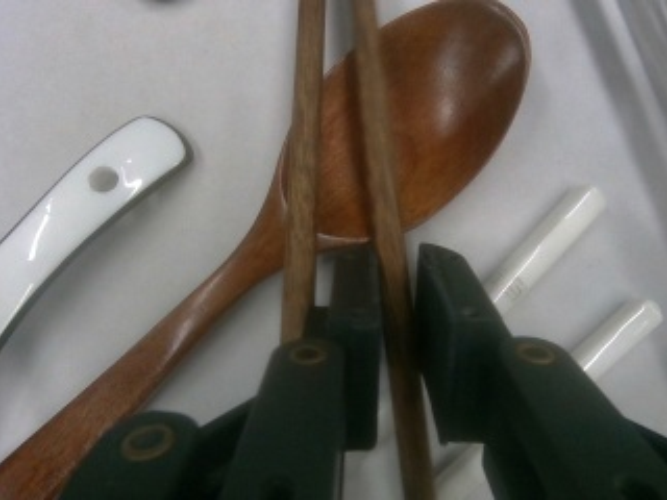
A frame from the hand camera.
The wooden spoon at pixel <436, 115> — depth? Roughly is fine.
10 centimeters

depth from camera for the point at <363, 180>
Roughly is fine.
10 centimeters

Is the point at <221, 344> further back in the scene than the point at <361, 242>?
yes

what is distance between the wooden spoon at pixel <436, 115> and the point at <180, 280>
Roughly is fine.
7 centimeters

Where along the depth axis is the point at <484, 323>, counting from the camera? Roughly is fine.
7 centimeters

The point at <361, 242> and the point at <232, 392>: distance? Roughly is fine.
5 centimeters

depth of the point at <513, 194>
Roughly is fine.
11 centimeters

